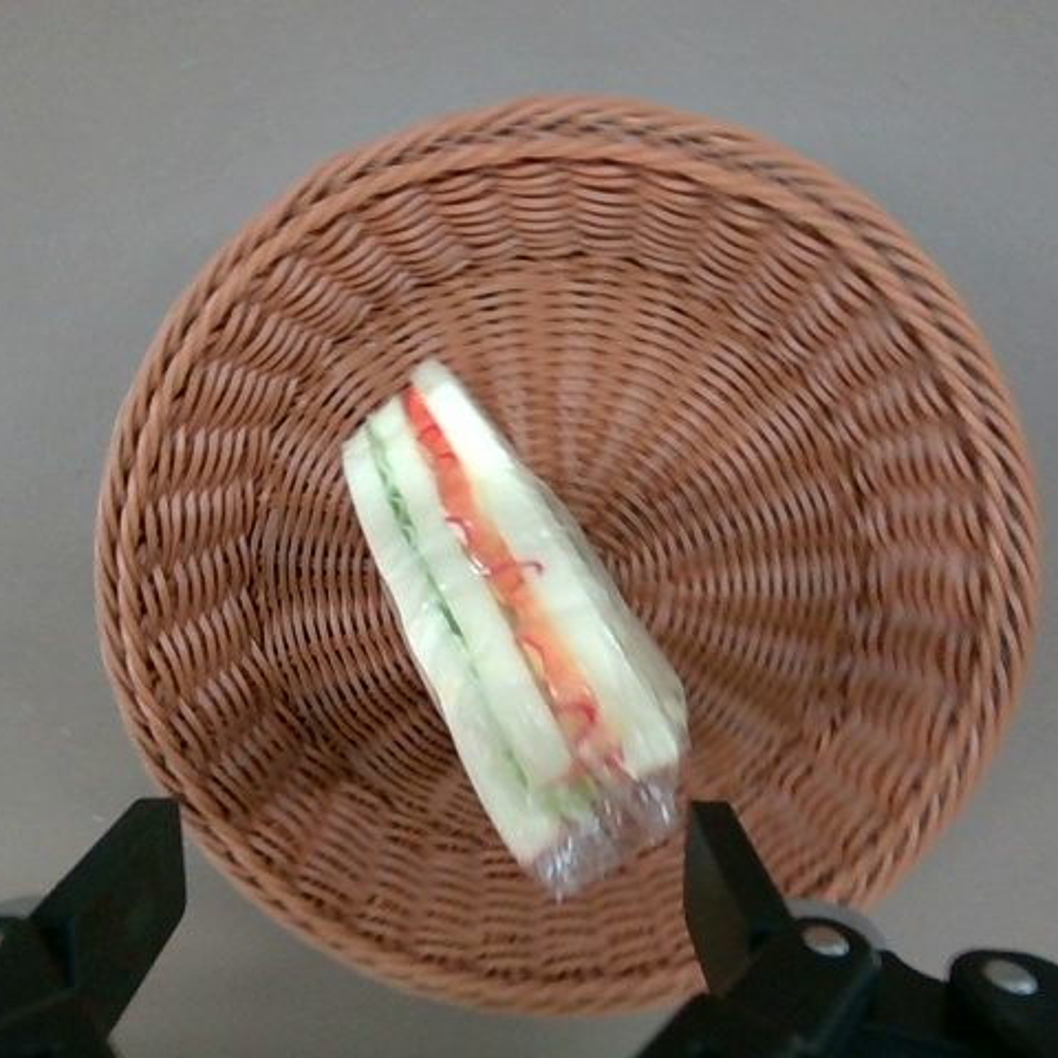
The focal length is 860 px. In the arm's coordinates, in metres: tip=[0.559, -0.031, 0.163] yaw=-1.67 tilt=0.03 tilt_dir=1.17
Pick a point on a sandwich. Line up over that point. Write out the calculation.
Sandwich: pixel (510, 631)
Where the gripper would land: (460, 716)
Offset right in the picture ≈ 0.012 m
Offset up in the picture ≈ 0.019 m
Picture right, in the arm's axes = (cos(yaw), sin(yaw)) = (cos(-1.67), sin(-1.67)) = (-0.099, -0.995)
Picture up, in the arm's axes = (-sin(yaw), cos(yaw)) = (0.995, -0.099)
Move = offset right × picture right + offset up × picture up = 0.012 × (-0.099, -0.995) + 0.019 × (0.995, -0.099) = (0.018, -0.014) m
Target = tip + move = (0.559, -0.031) + (0.018, -0.014) = (0.577, -0.045) m
Length of the move = √(0.018² + (-0.014)²) = 0.023 m
Lined up to begin with (within 0.02 m)? 0.023 ≥ 0.02, so no
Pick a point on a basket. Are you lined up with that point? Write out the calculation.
Basket: pixel (829, 439)
Where the gripper would land: (460, 716)
Offset right in the picture ≈ 0.122 m
Offset up in the picture ≈ 0.063 m
Picture right, in the arm's axes = (cos(yaw), sin(yaw)) = (cos(-1.67), sin(-1.67)) = (-0.099, -0.995)
Picture up, in the arm's axes = (-sin(yaw), cos(yaw)) = (0.995, -0.099)
Move = offset right × picture right + offset up × picture up = 0.122 × (-0.099, -0.995) + 0.063 × (0.995, -0.099) = (0.051, -0.128) m
Target = tip + move = (0.559, -0.031) + (0.051, -0.128) = (0.610, -0.159) m
Length of the move = √(0.051² + (-0.128)²) = 0.138 m
Lined up (within 0.02 m)? 0.138 ≥ 0.02, so no
